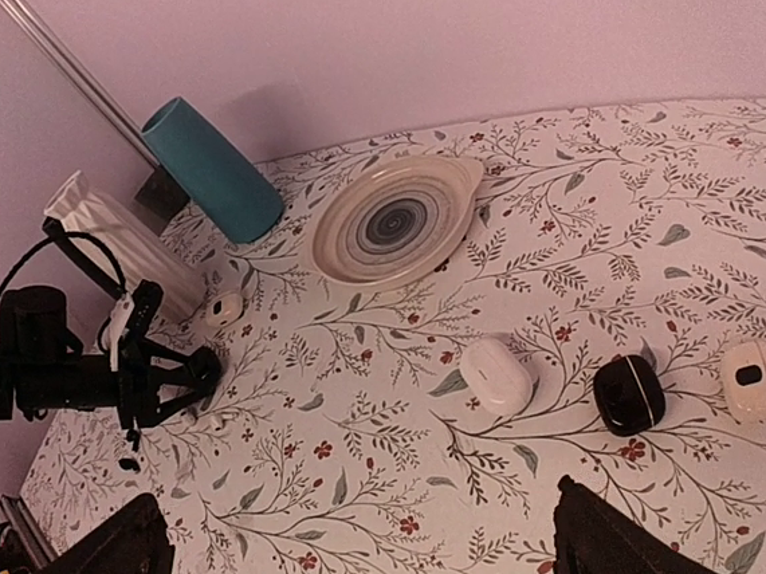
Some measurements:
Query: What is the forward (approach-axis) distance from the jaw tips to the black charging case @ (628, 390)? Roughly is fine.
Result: 14 centimetres
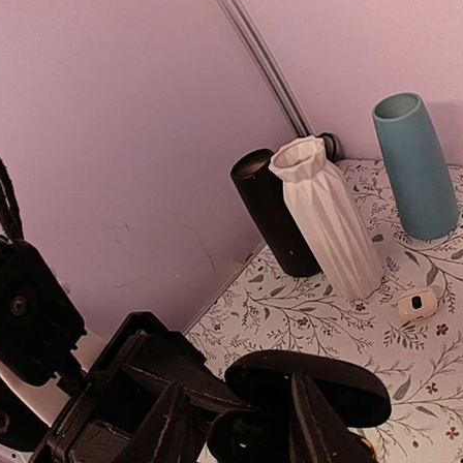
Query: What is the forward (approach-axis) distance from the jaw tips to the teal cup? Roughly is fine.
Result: 34 centimetres
